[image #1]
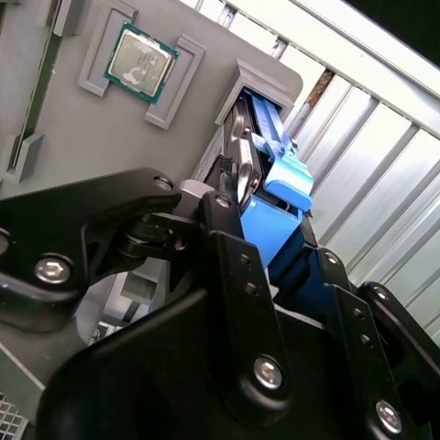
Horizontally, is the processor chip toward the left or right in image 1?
left
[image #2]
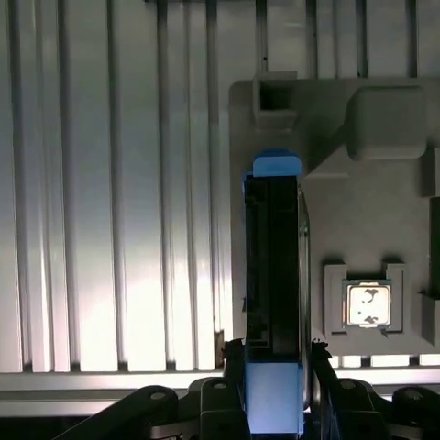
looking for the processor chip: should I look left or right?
right
